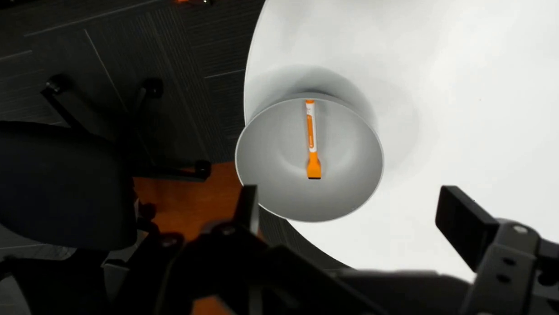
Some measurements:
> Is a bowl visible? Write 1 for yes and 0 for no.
1
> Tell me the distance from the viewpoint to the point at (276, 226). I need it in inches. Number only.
60.6
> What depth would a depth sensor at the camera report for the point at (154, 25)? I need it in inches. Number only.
44.3
